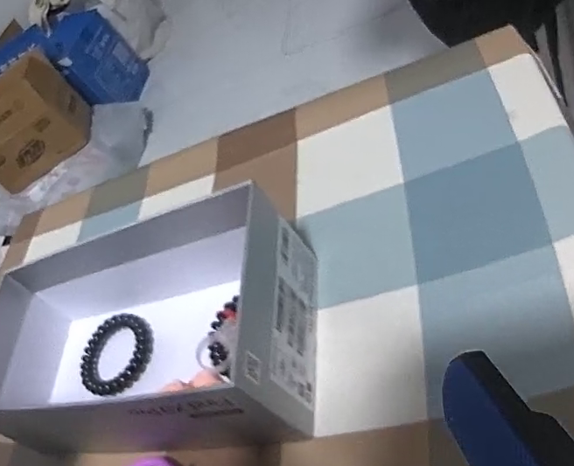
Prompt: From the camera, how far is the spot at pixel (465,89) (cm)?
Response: 29.0 cm

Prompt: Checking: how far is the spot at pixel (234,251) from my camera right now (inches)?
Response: 10.8 in

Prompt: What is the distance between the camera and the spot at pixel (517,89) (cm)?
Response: 27.0 cm

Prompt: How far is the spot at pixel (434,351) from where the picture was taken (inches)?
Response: 8.5 in

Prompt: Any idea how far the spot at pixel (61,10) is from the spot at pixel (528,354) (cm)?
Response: 156.7 cm

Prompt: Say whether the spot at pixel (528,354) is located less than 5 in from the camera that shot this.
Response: no

